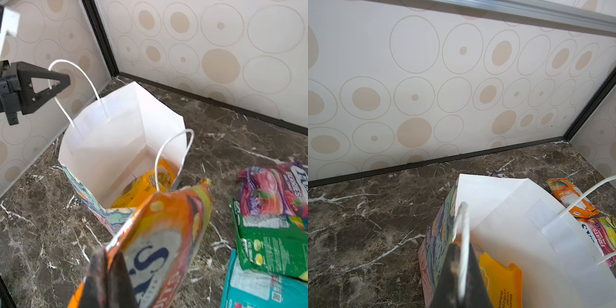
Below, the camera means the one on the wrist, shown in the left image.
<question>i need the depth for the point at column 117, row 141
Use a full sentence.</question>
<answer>The point at column 117, row 141 has a depth from the camera of 50.3 centimetres.</answer>
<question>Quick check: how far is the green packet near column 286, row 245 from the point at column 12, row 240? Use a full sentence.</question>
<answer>The actual distance between the green packet near column 286, row 245 and the point at column 12, row 240 is close to 63.3 centimetres.</answer>
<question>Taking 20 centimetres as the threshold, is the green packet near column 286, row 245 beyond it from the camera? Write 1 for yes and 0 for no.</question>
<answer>1</answer>
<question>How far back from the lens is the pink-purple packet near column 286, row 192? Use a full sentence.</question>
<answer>The pink-purple packet near column 286, row 192 is at a depth of 51.0 centimetres.</answer>
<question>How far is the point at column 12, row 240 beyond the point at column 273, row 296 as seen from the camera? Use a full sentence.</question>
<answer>The front-to-back separation from the point at column 273, row 296 back to the point at column 12, row 240 is 15.9 centimetres.</answer>
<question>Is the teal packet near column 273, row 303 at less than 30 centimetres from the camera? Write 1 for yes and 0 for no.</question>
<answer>0</answer>
